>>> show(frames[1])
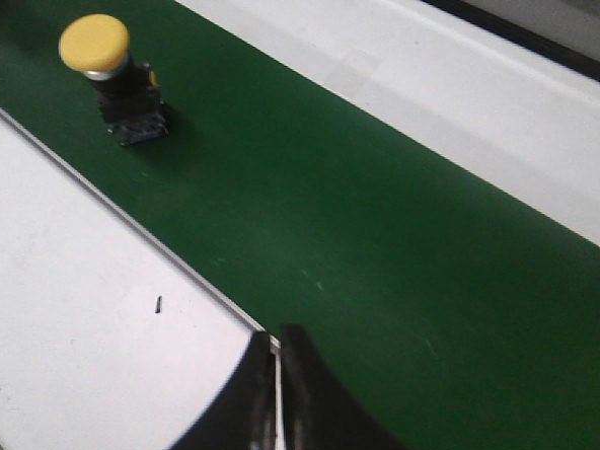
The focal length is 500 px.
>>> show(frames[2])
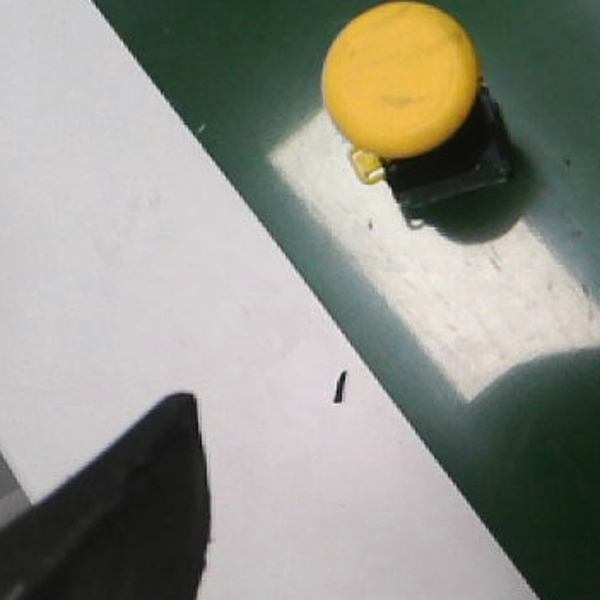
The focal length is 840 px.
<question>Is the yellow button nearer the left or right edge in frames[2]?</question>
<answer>right</answer>
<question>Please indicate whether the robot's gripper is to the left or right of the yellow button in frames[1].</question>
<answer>right</answer>
